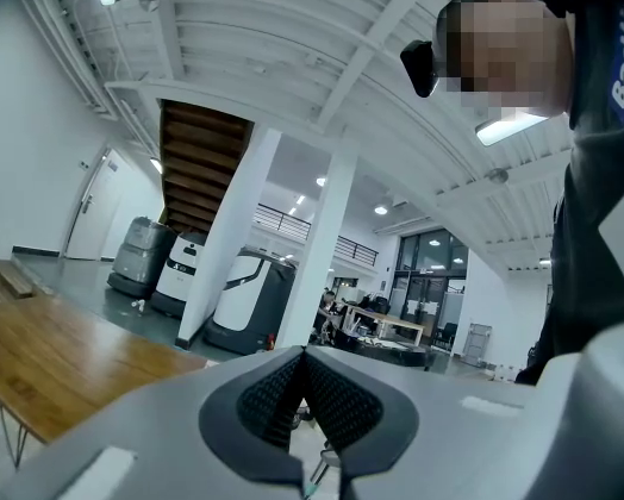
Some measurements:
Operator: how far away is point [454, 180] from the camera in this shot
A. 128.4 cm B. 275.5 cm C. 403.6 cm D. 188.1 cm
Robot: D.
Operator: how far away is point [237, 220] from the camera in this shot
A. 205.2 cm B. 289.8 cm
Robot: A.
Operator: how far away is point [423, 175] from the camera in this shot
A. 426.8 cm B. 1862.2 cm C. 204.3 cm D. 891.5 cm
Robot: C.
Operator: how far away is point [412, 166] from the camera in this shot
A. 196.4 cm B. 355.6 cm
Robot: A.
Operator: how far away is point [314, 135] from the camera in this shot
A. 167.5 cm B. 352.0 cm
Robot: A.
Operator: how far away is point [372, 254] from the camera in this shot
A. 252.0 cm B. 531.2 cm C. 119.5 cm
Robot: B.
